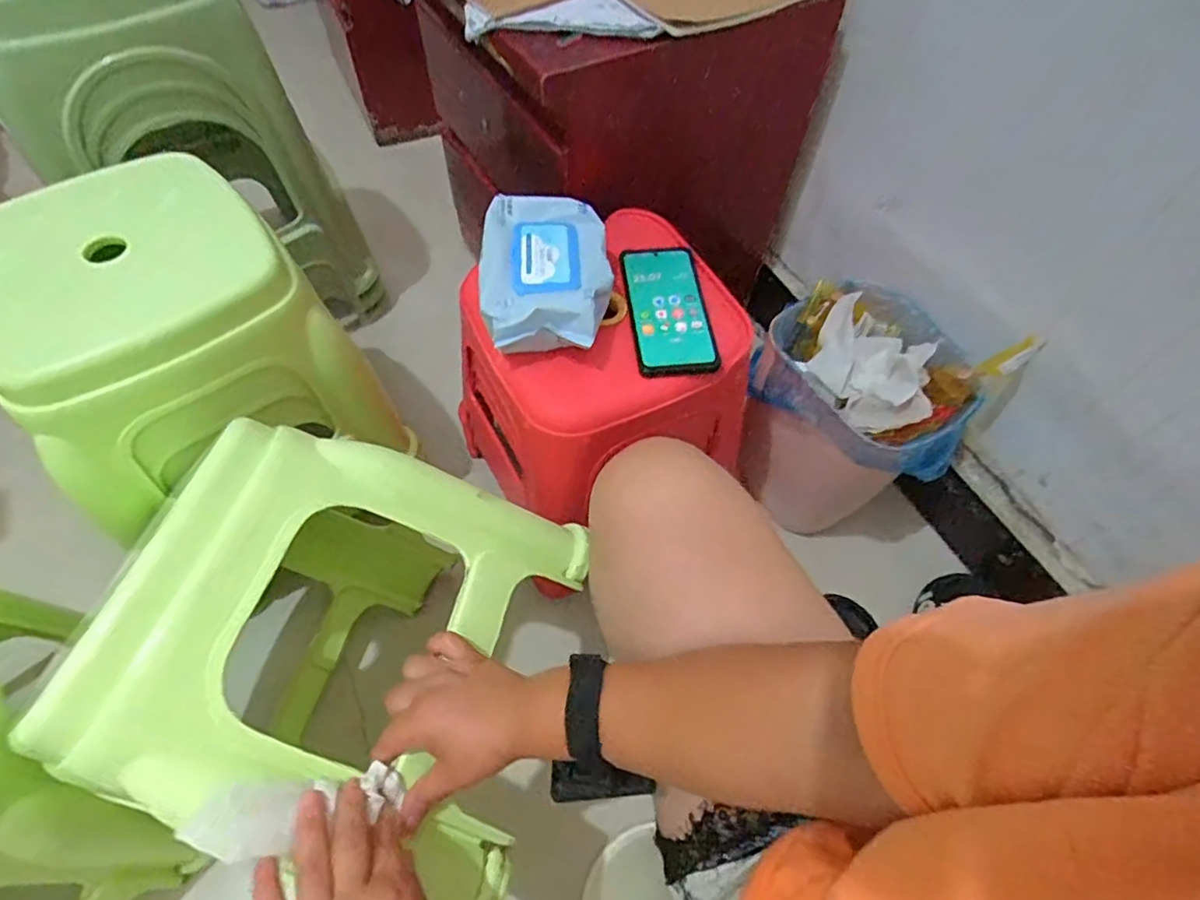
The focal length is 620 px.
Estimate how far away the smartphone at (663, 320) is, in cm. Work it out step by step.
Edges: (658, 249), (681, 375)
True size parallel to the image plane ~ 12.7 cm
Size in the image = sqrt((681 - 658)**2 + (375 - 249)**2) = 128 px
Distance from the camera = focal length * true size / size in the image = 620 * 12.7 / 128 = 61.5 cm
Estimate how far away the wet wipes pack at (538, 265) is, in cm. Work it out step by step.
Edges: (546, 196), (546, 351)
True size parallel to the image plane ~ 14.8 cm
Size in the image = 351 - 196 = 155 px
Distance from the camera = focal length * true size / size in the image = 620 * 14.8 / 155 = 59.2 cm
